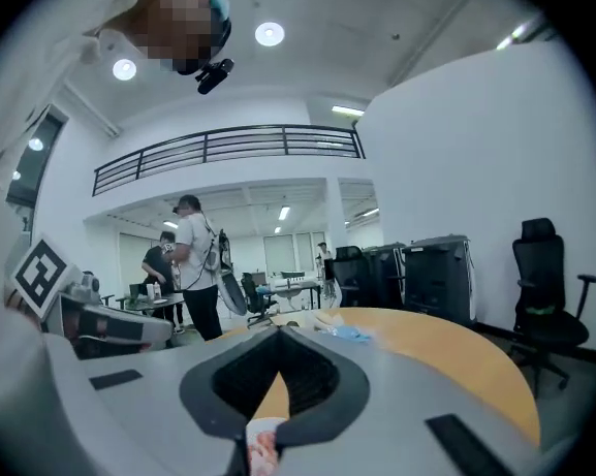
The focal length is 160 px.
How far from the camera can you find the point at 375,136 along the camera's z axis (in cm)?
255.1

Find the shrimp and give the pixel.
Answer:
(261, 451)

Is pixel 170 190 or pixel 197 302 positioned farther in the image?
pixel 170 190

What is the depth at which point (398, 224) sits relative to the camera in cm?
232.1

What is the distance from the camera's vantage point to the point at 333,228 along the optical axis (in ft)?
8.629

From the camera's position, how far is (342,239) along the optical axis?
2.633 metres

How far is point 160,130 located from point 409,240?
4.929 meters

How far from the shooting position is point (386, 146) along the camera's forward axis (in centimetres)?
231.7

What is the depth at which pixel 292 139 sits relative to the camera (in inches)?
114.00

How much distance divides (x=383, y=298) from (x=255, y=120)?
3.873 m

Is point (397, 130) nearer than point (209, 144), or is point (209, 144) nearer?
point (397, 130)

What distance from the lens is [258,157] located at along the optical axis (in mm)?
2522

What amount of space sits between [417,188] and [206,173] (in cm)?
319.8

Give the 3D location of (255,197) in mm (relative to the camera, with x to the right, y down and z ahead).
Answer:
(-929, -906, 3346)

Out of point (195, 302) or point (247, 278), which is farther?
point (247, 278)

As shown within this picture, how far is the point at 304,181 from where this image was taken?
274.0cm

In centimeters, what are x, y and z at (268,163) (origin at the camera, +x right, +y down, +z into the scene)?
(-49.6, -129.0, 253.8)

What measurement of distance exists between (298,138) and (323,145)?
0.556m
